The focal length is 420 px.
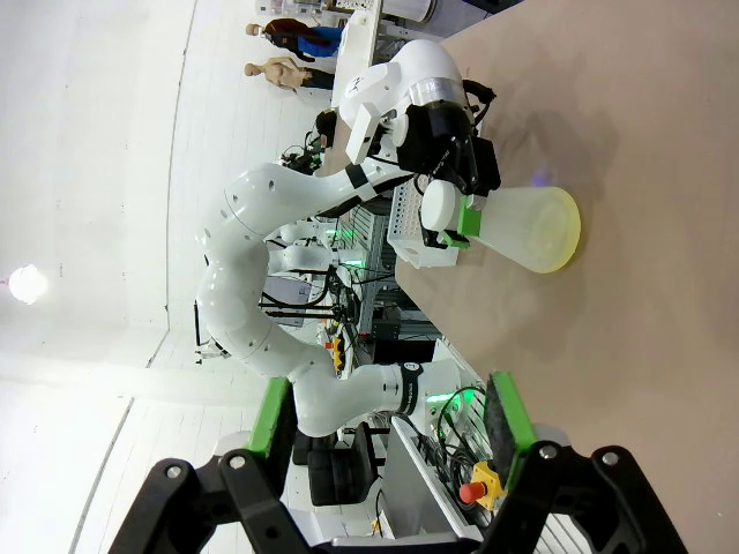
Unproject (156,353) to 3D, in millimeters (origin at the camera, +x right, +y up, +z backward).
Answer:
(-2100, -674, -3691)

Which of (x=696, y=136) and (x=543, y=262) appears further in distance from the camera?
(x=543, y=262)

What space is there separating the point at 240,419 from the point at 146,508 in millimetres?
3411

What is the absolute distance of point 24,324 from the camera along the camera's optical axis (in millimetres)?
3412

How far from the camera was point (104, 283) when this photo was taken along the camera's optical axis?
3.69 meters

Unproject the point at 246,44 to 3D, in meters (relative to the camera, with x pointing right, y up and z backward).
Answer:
(-1.179, 2.255, -3.381)

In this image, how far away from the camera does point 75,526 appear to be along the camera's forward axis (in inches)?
68.84

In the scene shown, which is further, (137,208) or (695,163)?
(137,208)

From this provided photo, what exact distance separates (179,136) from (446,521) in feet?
12.56

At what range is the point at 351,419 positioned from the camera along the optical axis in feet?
2.91

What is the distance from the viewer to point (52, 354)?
3.16 metres

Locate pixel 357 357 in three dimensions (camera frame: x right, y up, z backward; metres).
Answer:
(-0.079, -0.389, -2.229)

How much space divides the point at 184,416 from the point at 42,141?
3.04 meters

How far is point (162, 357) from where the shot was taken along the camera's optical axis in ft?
12.02

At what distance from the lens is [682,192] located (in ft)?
0.96

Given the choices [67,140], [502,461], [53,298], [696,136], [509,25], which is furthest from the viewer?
[53,298]

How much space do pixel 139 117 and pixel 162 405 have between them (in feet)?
8.61

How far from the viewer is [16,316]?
3419mm

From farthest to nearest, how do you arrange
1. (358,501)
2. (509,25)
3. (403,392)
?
(358,501) → (403,392) → (509,25)

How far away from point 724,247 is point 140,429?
11.169ft

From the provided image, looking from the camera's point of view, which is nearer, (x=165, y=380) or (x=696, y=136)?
(x=696, y=136)

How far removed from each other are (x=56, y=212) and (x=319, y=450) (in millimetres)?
3421

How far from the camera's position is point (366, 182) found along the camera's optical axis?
0.70 metres
